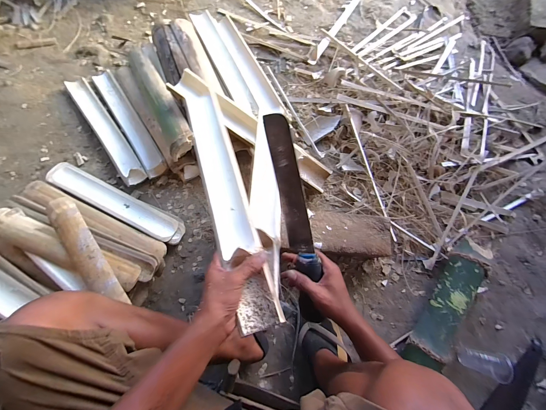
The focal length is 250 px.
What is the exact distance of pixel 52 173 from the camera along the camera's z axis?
68.9 cm

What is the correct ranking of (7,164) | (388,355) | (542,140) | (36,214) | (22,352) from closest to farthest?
(22,352)
(388,355)
(36,214)
(7,164)
(542,140)

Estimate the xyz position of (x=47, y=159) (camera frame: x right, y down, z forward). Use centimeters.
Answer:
(-70.0, -14.0, 76.9)

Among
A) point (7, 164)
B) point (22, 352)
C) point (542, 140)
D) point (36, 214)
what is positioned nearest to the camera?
point (22, 352)

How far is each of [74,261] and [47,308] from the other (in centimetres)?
30.8

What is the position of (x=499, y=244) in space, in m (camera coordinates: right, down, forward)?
(0.691, 0.120, 0.755)

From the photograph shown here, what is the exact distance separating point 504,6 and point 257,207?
4.773 feet

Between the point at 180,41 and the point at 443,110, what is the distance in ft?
2.845

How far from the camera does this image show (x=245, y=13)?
0.965 meters

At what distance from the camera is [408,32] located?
95.1 centimetres

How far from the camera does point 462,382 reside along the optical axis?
0.666m

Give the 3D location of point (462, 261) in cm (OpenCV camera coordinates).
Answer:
(50.1, 15.0, 65.5)

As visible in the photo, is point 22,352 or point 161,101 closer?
point 22,352

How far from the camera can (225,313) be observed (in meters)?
0.329

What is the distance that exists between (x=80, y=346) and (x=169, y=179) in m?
0.525

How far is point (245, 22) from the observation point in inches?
37.14

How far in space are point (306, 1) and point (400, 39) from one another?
402mm

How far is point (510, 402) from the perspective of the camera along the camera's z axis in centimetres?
64.1

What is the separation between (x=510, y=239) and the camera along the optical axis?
0.762m

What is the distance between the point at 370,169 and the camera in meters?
0.756

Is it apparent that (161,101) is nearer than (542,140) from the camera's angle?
Yes

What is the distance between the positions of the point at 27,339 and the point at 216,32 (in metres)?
0.924

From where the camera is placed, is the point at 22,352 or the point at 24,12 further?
the point at 24,12
